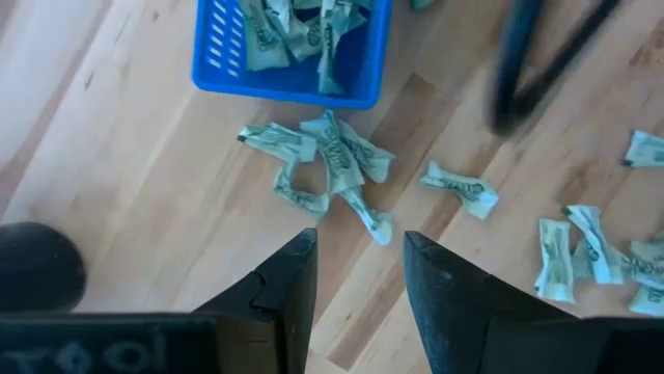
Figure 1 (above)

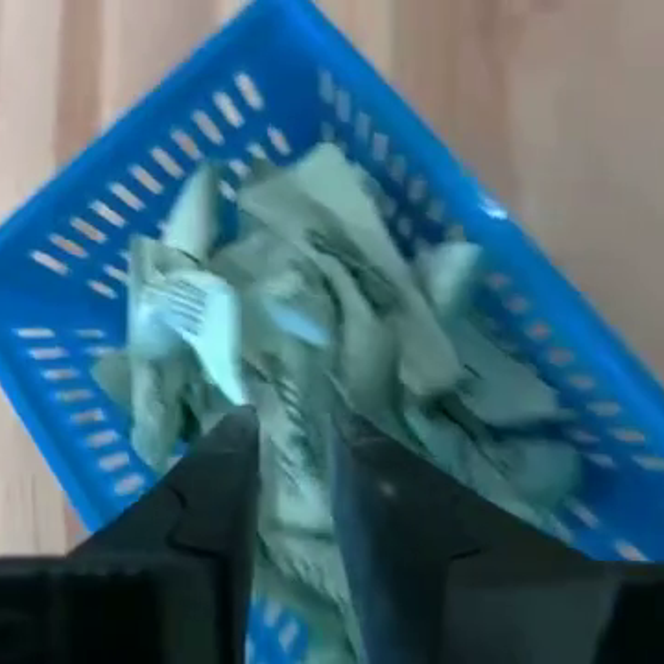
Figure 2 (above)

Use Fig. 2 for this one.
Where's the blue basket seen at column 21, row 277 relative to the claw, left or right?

left

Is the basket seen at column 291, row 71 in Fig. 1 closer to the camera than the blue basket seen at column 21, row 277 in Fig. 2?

no

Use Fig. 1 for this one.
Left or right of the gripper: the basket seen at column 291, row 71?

left

